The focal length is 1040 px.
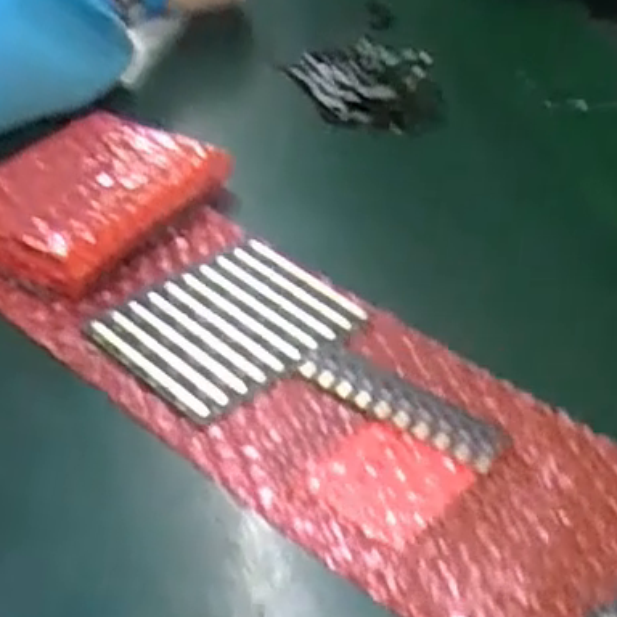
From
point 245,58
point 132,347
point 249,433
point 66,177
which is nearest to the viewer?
point 249,433

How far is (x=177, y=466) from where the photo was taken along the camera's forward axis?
0.409 m

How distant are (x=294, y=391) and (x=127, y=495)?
8.0 cm

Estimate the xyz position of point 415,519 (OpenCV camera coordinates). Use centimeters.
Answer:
(3.9, 7.8, 37.6)

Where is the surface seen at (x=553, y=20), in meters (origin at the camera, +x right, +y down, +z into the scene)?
(0.190, -0.222, 0.813)

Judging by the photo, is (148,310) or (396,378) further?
(148,310)

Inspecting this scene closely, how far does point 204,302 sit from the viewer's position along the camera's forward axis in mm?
481

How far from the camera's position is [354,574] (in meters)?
0.364

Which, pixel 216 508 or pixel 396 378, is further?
pixel 396 378

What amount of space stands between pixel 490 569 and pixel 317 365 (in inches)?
4.96

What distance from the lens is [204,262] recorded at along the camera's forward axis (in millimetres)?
506

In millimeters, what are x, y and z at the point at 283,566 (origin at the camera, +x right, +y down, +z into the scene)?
(-9, 93, 370)

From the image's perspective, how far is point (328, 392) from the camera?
1.412 ft

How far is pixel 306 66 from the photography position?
0.663 meters

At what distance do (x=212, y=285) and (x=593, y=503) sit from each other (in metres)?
0.206

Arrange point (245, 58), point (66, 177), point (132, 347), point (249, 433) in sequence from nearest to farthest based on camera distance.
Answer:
1. point (249, 433)
2. point (132, 347)
3. point (66, 177)
4. point (245, 58)

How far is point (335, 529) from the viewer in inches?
14.82

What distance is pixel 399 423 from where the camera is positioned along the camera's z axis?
0.412 metres

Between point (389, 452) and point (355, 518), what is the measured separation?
3.3 centimetres

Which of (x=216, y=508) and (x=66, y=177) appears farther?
(x=66, y=177)

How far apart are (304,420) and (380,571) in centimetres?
8.0

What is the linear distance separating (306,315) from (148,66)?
11.55 inches

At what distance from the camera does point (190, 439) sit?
41.7cm
